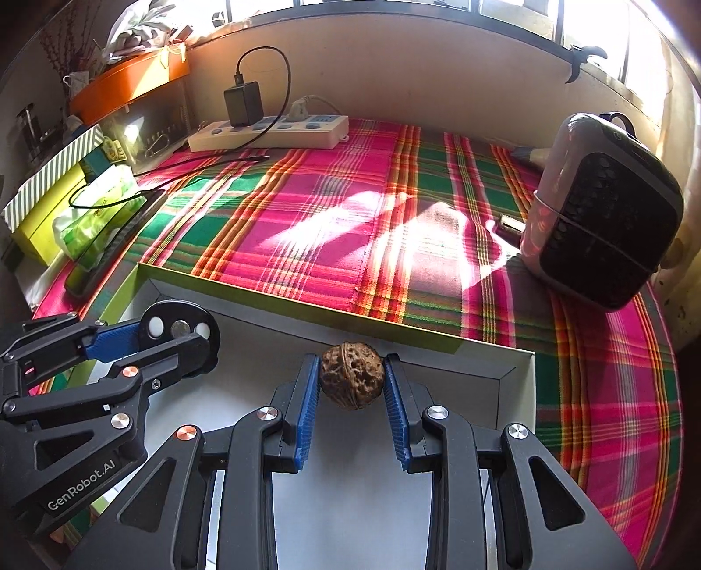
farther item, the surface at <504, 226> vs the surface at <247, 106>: the surface at <247, 106>
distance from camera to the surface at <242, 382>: 13.3 centimetres
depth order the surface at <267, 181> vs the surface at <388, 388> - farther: the surface at <267, 181>
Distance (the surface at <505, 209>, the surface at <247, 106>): 36.0 centimetres
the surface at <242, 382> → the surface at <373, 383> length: 7.5 centimetres
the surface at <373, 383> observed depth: 10.6 centimetres
